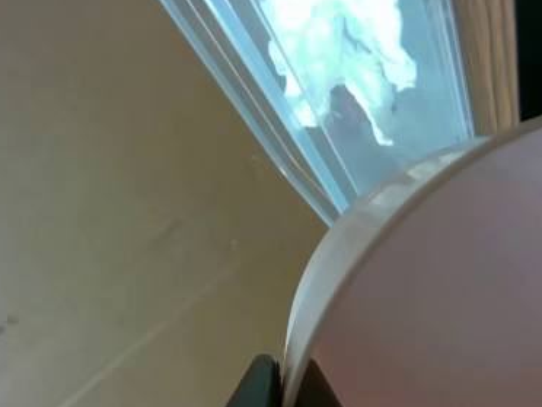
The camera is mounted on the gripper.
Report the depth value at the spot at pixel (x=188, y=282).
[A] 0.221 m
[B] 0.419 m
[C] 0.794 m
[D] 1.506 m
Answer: C
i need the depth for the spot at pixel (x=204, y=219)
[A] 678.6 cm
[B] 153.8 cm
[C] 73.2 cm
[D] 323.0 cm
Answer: C
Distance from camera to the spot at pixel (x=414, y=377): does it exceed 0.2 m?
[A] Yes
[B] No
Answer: B
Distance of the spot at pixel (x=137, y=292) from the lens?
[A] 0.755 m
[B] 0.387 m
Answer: A
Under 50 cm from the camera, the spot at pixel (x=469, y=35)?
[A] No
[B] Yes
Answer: B
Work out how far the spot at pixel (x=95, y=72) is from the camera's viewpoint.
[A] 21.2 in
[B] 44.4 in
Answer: A
